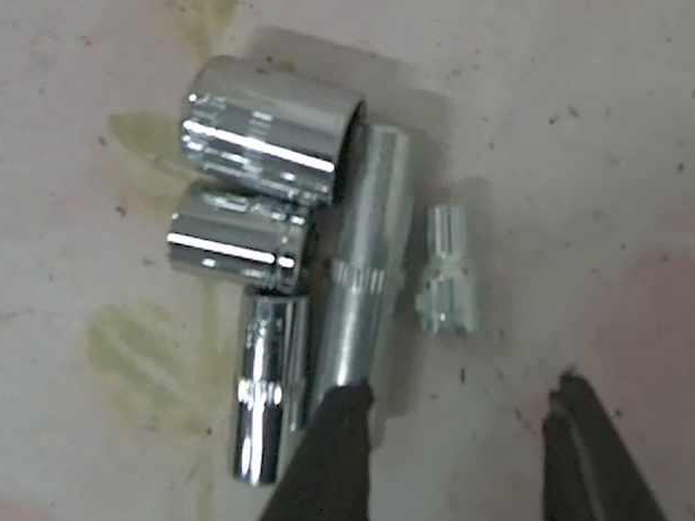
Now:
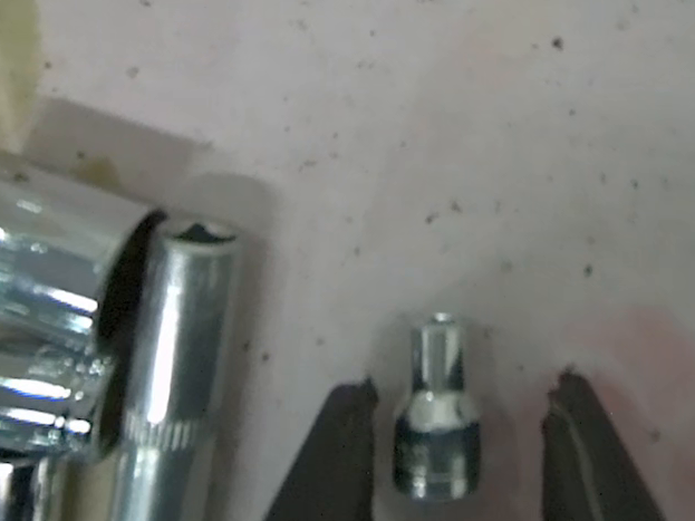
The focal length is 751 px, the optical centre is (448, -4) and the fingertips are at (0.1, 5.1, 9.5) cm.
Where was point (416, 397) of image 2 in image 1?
[537, 265]
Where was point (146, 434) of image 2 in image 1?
[351, 279]
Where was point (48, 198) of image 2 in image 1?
[287, 86]
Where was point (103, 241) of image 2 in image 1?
[335, 120]
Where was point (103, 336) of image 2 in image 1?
[335, 193]
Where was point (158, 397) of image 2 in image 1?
[361, 249]
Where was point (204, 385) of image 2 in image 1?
[393, 242]
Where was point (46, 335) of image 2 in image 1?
[279, 192]
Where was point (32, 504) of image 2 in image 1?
[285, 335]
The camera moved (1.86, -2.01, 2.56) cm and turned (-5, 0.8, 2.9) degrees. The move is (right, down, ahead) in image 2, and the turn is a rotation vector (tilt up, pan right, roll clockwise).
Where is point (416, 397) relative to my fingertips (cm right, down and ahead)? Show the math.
Same point in image 1: (537, 265)
Lens distortion: small
Corrected for the turn = (537, 265) rotated by (5, -0.8, -2.9) degrees = (536, 188)
Disparity in y = 188 - 397 = -209 px
Pixels from centre = 188 - (-4) = 192 px
Depth = (focal length * move down - pixels from centre * move ahead) / disparity = (751 * (-2.01) - 192 * 2.56) / (-209) = (-1509.51 - 491.52) / (-209) = -2001.03 / (-209) = 9.6 cm
Right of the camera ~ -0.4 cm
Down from the camera ~ 4.8 cm
From the fingertips = (right, down, depth) - fingertips = (-0.4, 4.8, 9.6) - (0.1, 5.1, 9.5) = (-0.5, -0.3, 0.1) cm
Between the fingers? yes
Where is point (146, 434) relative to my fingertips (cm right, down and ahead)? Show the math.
Same point in image 1: (351, 279)
Lens distortion: small
Corrected for the turn = (351, 279) rotated by (5, -0.8, -2.9) degrees = (356, 211)
Disparity in y = 211 - 434 = -223 px
Pixels from centre = 211 - (-4) = 215 px
Depth = (focal length * move down - pixels from centre * move ahead) / disparity = (751 * (-2.01) - 215 * 2.56) / (-223) = (-1509.51 - 550.4) / (-223) = -2059.91 / (-223) = 9.2 cm
Right of the camera ~ -3.7 cm
Down from the camera ~ 5.0 cm
From the fingertips = (right, down, depth) - fingertips = (-3.7, 5.0, 9.2) - (0.1, 5.1, 9.5) = (-3.8, -0.1, -0.3) cm
Between the fingers? maybe
